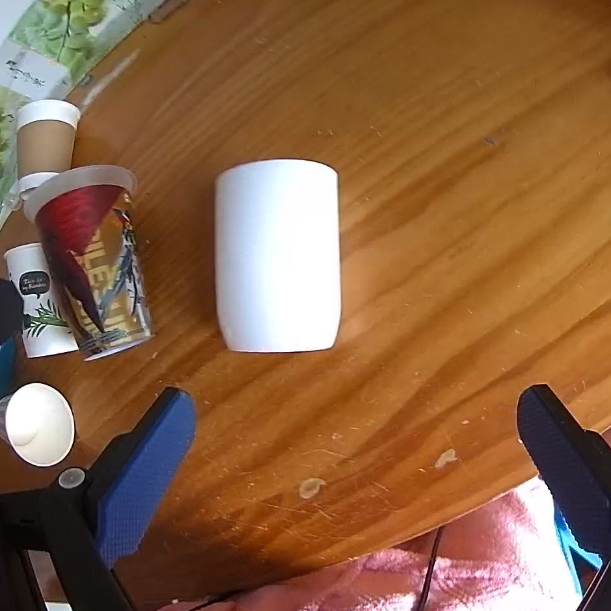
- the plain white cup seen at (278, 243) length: 8.5 centimetres
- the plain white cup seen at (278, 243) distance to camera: 17.1 centimetres
